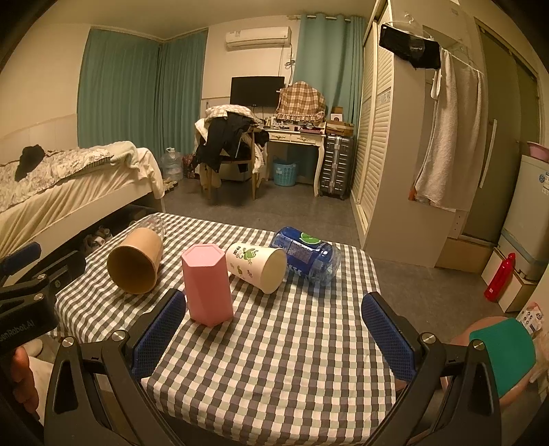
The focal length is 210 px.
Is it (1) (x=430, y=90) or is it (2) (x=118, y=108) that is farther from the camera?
(2) (x=118, y=108)

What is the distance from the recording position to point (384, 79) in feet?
3.87

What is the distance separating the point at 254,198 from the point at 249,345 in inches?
76.32

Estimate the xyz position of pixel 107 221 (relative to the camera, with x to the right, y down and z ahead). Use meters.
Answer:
(-1.378, -0.070, 1.351)

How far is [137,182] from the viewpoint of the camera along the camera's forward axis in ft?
4.27

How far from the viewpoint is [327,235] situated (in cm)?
158.6

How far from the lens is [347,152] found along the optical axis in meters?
2.07

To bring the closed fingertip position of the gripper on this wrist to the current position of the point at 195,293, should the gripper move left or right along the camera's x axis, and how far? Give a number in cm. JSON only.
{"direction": "left", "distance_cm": 9.3}

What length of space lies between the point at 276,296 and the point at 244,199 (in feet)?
6.17

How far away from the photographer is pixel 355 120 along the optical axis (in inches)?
87.50

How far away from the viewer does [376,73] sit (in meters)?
1.33

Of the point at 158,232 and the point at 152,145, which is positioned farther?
the point at 152,145

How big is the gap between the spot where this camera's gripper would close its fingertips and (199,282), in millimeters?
128

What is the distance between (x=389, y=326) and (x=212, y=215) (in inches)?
69.72

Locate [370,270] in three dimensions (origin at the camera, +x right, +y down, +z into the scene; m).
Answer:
(0.188, 0.079, 0.382)

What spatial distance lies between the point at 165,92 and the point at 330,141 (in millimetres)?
2923

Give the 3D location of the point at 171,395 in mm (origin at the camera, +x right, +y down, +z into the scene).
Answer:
(-109, 175, 152)

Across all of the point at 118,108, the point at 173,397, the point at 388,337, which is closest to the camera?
the point at 388,337

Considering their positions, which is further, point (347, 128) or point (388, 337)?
point (347, 128)

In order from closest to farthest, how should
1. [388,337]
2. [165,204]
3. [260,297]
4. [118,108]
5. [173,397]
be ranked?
[388,337] → [173,397] → [260,297] → [165,204] → [118,108]

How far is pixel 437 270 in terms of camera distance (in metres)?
1.20

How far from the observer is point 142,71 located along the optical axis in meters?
2.15

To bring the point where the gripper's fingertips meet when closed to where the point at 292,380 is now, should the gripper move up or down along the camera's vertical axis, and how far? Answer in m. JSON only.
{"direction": "down", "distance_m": 0.130}

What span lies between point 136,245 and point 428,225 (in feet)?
4.80

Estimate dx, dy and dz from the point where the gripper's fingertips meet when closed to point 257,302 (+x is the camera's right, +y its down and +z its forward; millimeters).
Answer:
(-27, 70, 170)

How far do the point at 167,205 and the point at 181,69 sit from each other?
2.50 meters

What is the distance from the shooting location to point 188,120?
2.85m
